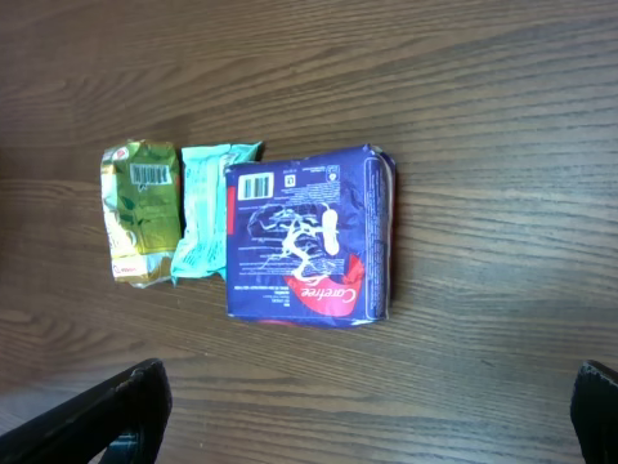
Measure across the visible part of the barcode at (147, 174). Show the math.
Actual size ~ 3.2 cm
Endpoints: (130, 174), (169, 174)
Apparent size = 169 - 130 = 39 px
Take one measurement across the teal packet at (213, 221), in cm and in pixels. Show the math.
Actual size ~ 11.7 cm
Endpoints: (209, 274), (221, 145)
Apparent size = sqrt((221 - 209)**2 + (274 - 145)**2) = 130 px
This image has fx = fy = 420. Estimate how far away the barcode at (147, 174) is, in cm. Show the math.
Distance = focal length * actual size / apparent size = 420 * 3.2 / 39 = 34.5 cm
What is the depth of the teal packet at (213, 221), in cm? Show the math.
Distance = focal length * actual size / apparent size = 420 * 11.7 / 130 = 37.8 cm
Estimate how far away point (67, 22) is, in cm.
51.0
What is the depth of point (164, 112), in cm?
43.4
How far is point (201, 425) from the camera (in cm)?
38.8
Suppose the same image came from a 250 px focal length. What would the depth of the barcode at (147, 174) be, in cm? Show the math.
Distance = focal length * actual size / apparent size = 250 * 3.2 / 39 = 20.5 cm
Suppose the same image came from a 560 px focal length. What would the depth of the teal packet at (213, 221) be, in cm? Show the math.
Distance = focal length * actual size / apparent size = 560 * 11.7 / 130 = 50.4 cm
